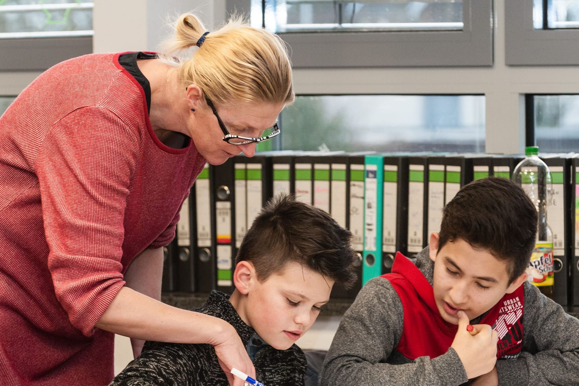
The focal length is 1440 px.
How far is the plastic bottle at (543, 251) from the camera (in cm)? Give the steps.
Opposite edges: (534, 145), (541, 292)
Actual span ≈ 36.9 cm
Apparent span = √((541 - 534)² + (292 - 145)²) = 147 px
Distance = focal length × actual span / apparent span = 1440 × 36.9 / 147 = 361.5 cm
